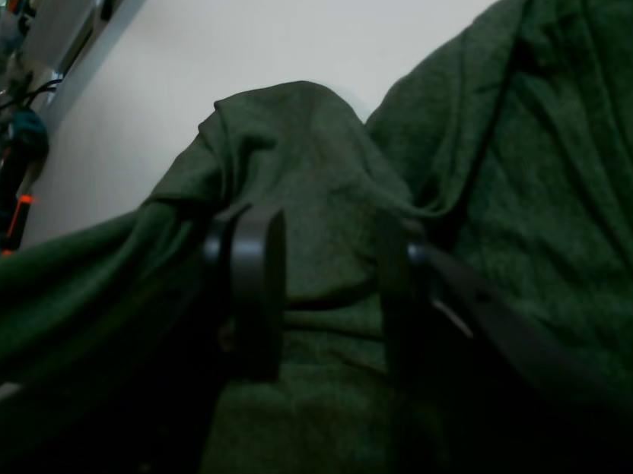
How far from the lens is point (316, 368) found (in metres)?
0.193

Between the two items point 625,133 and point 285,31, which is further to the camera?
point 285,31

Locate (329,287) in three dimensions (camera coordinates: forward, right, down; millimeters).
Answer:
(178, 5, 22)

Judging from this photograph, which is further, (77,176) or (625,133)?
(77,176)

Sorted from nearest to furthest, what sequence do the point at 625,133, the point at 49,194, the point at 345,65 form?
1. the point at 625,133
2. the point at 345,65
3. the point at 49,194

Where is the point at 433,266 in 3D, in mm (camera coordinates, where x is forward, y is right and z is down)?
(88, 25, 6)

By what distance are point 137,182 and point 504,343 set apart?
1.380 ft

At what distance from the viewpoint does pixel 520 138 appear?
0.522 feet

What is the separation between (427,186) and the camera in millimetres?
175

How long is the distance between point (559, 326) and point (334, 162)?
0.357 ft

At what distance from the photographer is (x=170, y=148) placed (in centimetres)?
38.5

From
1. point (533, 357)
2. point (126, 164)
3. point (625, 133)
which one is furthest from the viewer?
point (126, 164)

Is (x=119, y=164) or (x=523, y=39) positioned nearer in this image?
(x=523, y=39)

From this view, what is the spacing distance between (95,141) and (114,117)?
0.058m

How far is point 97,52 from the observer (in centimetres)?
61.4

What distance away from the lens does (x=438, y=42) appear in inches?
7.90

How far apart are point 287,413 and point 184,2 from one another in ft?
1.338

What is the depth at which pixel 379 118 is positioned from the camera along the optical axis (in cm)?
18.6

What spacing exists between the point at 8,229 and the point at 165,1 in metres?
0.557

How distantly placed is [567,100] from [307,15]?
0.186m

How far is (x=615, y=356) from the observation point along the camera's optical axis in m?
0.126

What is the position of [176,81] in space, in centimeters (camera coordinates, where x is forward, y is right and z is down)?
(40.0, -13.1, -14.6)

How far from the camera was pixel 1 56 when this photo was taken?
1107 mm
